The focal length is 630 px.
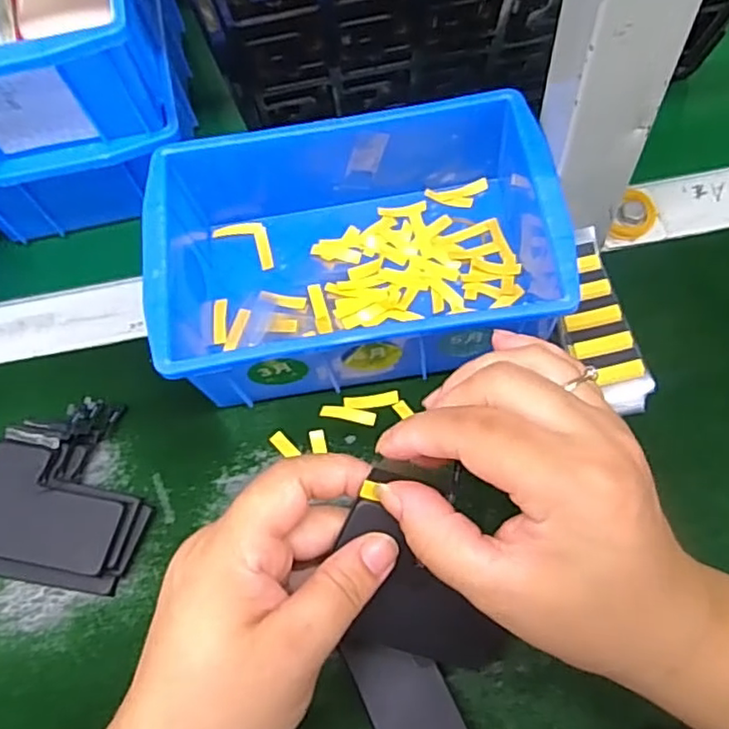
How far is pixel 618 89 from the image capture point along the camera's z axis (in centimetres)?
26.4

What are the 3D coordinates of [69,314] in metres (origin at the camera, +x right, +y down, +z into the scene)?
(-0.172, -0.027, 0.387)

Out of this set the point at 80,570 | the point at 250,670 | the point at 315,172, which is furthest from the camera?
the point at 315,172

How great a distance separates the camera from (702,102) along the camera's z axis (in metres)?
1.18

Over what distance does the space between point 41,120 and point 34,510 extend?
0.641 feet

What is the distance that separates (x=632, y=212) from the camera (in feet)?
1.20

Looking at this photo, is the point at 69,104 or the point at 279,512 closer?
the point at 279,512

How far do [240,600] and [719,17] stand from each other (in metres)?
0.41

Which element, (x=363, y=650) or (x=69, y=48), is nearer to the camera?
(x=363, y=650)

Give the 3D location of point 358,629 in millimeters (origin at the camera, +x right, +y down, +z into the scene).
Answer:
(-2, 120, 273)

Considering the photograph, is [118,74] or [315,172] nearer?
[118,74]

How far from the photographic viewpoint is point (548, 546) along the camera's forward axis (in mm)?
179

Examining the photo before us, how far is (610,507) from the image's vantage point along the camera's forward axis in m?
0.17

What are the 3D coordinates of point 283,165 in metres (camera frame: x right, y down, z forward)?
(-0.043, -0.107, 0.358)

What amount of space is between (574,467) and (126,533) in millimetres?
225

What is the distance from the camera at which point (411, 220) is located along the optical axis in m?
0.37

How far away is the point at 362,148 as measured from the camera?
0.35 metres

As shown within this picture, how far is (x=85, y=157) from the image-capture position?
0.36 meters

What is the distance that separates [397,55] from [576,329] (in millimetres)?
178

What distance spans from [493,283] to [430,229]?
50mm

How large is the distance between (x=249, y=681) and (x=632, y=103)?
10.69 inches

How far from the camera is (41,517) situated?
12.17 inches

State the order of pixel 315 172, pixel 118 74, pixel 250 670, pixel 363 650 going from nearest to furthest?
1. pixel 250 670
2. pixel 363 650
3. pixel 118 74
4. pixel 315 172
